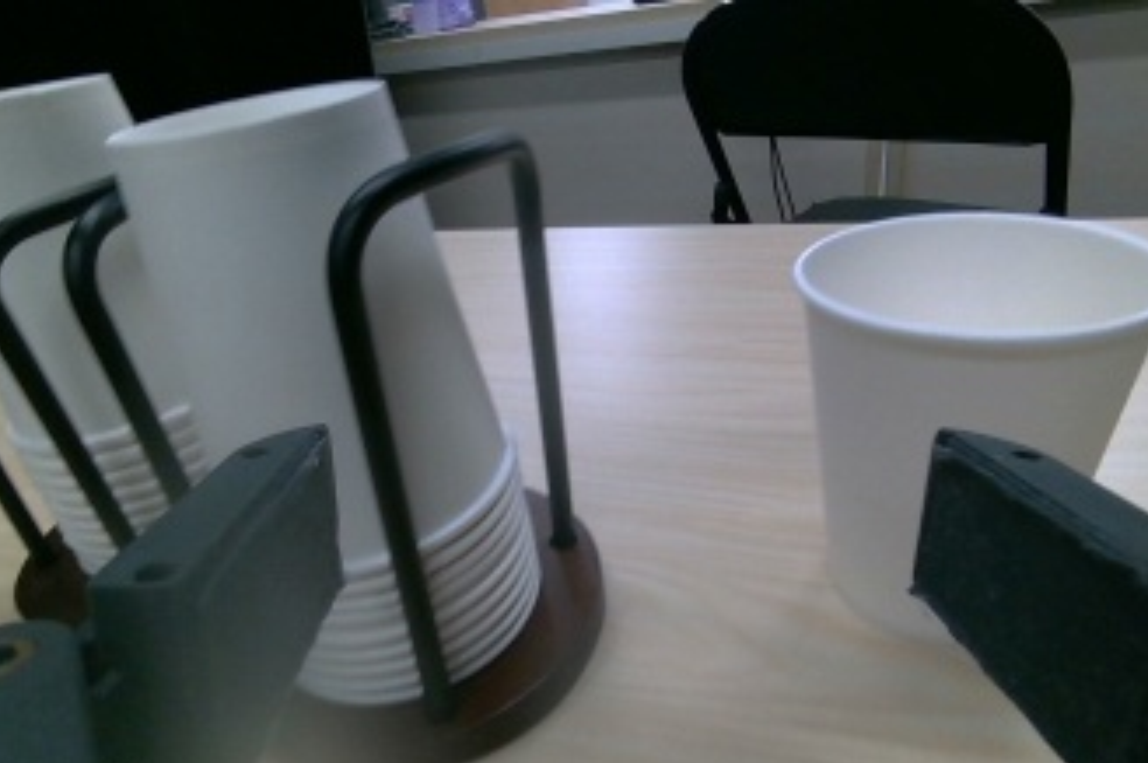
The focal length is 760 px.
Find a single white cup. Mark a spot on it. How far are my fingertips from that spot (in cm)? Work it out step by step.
Where the fingertips would meet: at (618, 463), depth ~ 11.2 cm
Single white cup: at (981, 397), depth ~ 15.0 cm
Forward = object depth - fingertip depth = 15.0 - 11.2 = 3.8 cm
Right of the fingertips ~ 7.5 cm
Down from the fingertips ~ -1.1 cm
Straight-line distance = sqrt(forward**2 + right**2 + down**2) = sqrt(3.8**2 + 7.5**2 + (-1.1)**2) = 8.5 cm
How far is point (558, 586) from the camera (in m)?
0.212
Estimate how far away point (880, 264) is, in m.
0.202
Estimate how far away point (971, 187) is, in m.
1.387
